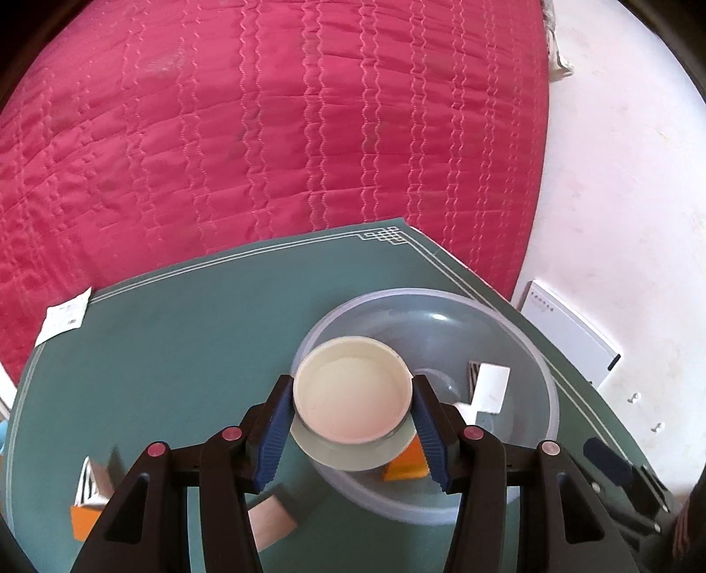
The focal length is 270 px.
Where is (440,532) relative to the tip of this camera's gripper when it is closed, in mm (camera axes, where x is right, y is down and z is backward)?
(59, 117, -1)

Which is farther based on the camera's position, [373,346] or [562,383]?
[562,383]

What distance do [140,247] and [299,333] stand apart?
346mm

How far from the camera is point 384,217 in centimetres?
51.3

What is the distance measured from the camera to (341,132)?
0.385 metres

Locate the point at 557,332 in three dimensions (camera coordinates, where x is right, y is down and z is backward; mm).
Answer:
(663, 76, -705)

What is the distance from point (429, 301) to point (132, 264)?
19.09 inches

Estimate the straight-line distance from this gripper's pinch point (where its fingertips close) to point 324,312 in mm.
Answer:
182

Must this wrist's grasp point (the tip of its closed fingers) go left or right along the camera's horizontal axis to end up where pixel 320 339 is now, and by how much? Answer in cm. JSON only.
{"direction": "left", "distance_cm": 2.9}

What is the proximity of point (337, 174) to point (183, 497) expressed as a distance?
47.8 centimetres

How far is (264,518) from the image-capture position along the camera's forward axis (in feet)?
0.422

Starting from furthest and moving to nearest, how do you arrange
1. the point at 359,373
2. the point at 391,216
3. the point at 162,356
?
the point at 391,216 > the point at 162,356 > the point at 359,373

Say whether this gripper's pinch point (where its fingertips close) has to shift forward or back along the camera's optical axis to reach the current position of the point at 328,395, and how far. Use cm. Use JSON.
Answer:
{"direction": "back", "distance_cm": 2.6}

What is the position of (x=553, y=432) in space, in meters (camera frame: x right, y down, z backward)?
(0.152, 0.094, -0.150)

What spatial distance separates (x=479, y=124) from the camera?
44.6 centimetres

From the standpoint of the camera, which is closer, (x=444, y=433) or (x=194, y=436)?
(x=444, y=433)

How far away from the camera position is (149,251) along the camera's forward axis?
0.364 meters

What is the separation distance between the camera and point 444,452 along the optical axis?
6.7 cm

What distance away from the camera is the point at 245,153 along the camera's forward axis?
1.162 ft

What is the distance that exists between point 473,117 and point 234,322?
0.597 metres

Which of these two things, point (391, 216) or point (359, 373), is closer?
point (359, 373)

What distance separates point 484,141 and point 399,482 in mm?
645

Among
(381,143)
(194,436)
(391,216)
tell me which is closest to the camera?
(194,436)

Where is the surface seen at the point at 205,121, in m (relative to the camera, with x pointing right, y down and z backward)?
(-0.226, -0.286, -0.294)

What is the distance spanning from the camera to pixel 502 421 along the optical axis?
0.195m

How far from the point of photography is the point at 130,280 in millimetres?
358

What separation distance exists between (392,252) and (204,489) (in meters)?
0.411
